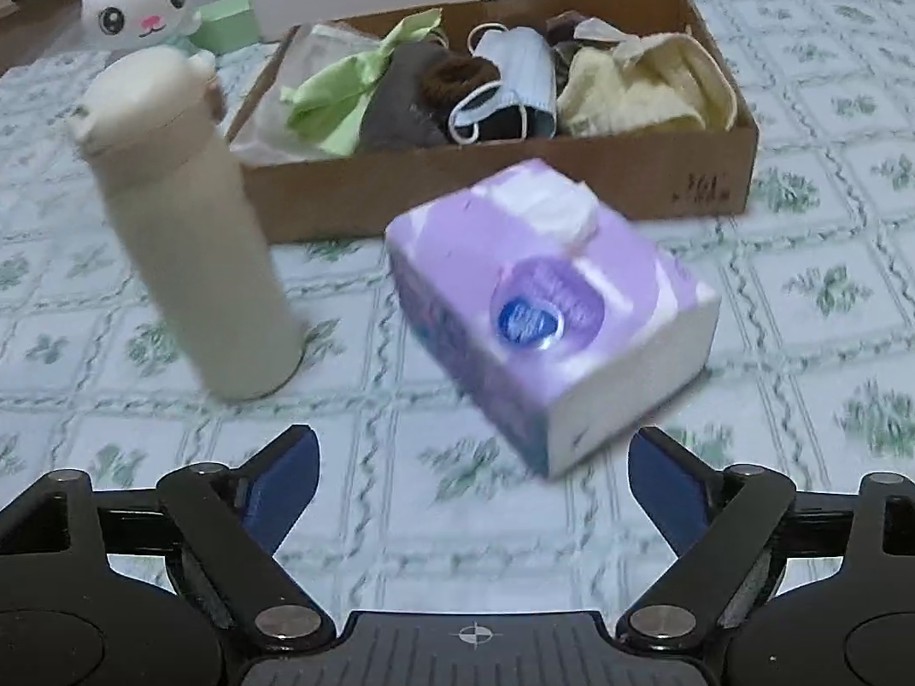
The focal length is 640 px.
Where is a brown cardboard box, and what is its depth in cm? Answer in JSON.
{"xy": [644, 177], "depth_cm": 35.4}
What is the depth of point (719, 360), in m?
0.30
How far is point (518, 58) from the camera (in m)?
0.41
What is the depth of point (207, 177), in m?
0.25
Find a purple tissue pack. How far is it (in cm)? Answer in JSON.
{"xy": [568, 327], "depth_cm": 24.4}
